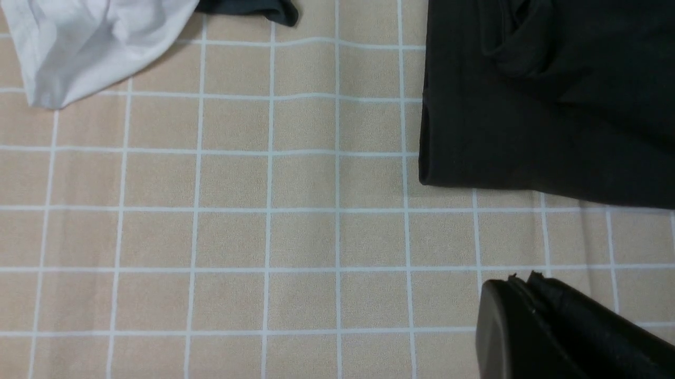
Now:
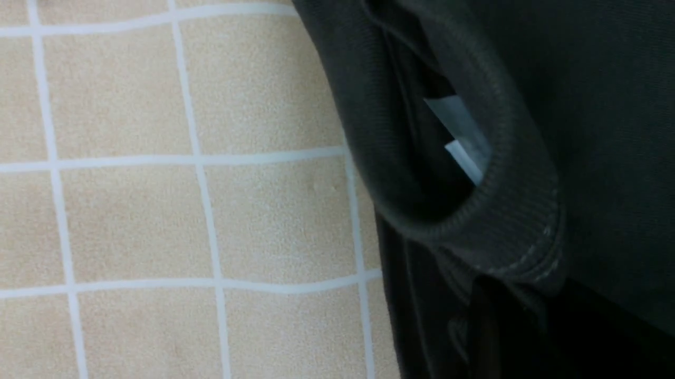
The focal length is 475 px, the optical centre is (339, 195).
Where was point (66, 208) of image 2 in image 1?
[273, 118]
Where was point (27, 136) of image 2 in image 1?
[263, 87]
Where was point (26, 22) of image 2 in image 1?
[271, 44]
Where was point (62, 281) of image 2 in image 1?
[265, 150]
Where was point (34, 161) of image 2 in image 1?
[264, 98]
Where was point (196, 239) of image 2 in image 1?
[326, 138]
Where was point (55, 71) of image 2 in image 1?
[279, 63]
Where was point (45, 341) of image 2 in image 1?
[252, 177]
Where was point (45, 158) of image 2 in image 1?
[268, 97]
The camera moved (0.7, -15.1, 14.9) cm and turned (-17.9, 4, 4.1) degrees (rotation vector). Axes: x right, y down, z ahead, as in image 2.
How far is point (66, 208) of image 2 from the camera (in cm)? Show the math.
Match in image 1: (273, 118)
Lens distortion: small
Corrected for the turn = (273, 118) rotated by (17.9, -4, -4.1) degrees = (218, -43)
Shift in y = -43 - 208 = -251 px
Pixels from centre = -43 - 195 = -238 px
Depth = (focal length × move down - pixels from centre × move ahead) / shift = (475 × (-15.1) - (-238) × 14.9) / (-251) = (-7172.5 - (-3546.2)) / (-251) = -3626.3 / (-251) = 14.4 cm
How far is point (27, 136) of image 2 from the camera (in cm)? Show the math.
Match in image 1: (263, 87)
Lens distortion: small
Corrected for the turn = (263, 87) rotated by (17.9, -4, -4.1) degrees = (201, -82)
Shift in y = -82 - 136 = -218 px
Pixels from centre = -82 - 195 = -277 px
Depth = (focal length × move down - pixels from centre × move ahead) / shift = (475 × (-15.1) - (-277) × 14.9) / (-218) = (-7172.5 - (-4127.3)) / (-218) = -3045.2 / (-218) = 14.0 cm
